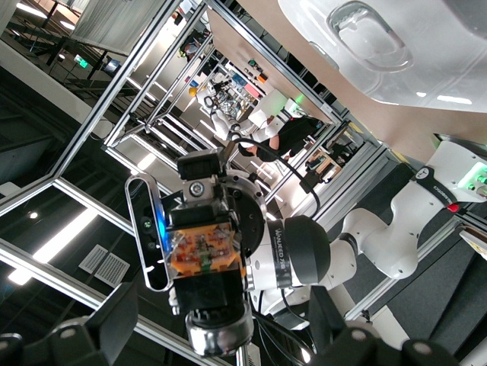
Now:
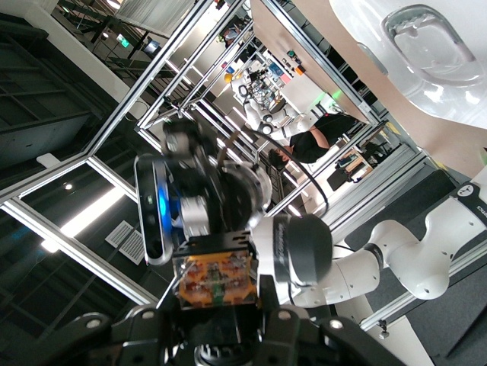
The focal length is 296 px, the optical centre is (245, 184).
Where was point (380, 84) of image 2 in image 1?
[335, 82]
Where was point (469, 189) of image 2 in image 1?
[425, 172]
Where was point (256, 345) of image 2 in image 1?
moved
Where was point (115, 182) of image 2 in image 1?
[87, 203]
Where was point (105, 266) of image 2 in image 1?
[85, 290]
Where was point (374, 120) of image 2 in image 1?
[337, 119]
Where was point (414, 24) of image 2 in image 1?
[352, 18]
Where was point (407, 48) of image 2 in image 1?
[351, 41]
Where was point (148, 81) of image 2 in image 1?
[110, 100]
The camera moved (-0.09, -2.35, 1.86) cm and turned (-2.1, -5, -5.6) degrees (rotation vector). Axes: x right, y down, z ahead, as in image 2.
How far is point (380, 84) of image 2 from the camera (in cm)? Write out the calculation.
Match in image 1: (335, 82)
Lens distortion: small
With the camera's turn undone = (335, 82) rotated by (2.1, 5, 5.6) degrees = (376, 77)
Shift in y = 77 - 84 = -7 px, too small to triangulate
Depth ≈ 111.3 cm
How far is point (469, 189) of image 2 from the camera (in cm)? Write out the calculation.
Match in image 1: (425, 172)
Lens distortion: small
With the camera's turn undone = (425, 172) rotated by (2.1, 5, 5.6) degrees = (464, 180)
Shift in y = 180 - 189 = -9 px, too small to triangulate
Depth ≈ 75.2 cm
